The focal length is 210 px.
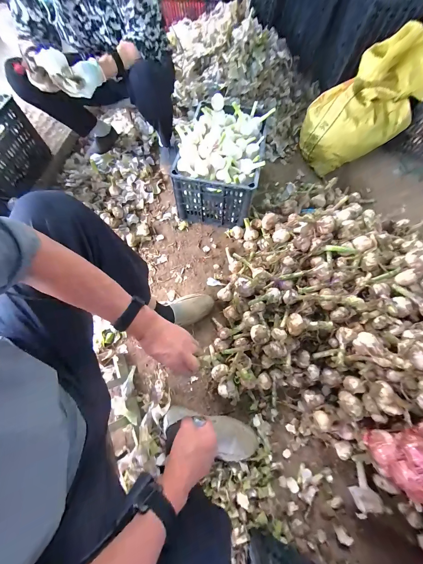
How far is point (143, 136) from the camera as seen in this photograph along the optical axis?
111.6cm

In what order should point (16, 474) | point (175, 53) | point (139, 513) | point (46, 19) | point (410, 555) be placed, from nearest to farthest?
point (16, 474), point (139, 513), point (410, 555), point (46, 19), point (175, 53)

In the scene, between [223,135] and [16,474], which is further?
[223,135]

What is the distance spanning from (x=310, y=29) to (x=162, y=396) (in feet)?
6.37

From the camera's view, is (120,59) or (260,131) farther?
(260,131)

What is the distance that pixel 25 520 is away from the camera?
0.672ft

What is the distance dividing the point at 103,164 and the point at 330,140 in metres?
1.06

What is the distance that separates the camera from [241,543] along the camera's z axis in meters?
0.51

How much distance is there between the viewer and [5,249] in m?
0.25

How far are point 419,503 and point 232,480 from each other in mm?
405

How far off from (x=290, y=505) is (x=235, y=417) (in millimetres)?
254

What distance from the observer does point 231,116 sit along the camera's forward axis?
84.9 centimetres

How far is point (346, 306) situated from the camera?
2.045ft

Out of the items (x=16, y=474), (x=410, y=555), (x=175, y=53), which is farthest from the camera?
(x=175, y=53)

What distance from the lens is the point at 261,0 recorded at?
3.534 ft

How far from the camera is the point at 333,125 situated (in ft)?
2.99

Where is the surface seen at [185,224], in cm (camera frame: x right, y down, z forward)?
(-11.4, -25.0, 91.1)

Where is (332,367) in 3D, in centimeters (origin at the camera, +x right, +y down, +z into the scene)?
(35.6, 25.1, 61.8)

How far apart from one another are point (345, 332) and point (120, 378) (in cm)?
69.2

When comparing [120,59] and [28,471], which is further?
[120,59]

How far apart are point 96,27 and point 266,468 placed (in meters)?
1.45

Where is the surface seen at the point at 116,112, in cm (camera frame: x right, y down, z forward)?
(-53.0, -94.2, 117.1)

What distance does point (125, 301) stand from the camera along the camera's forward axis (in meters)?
0.37
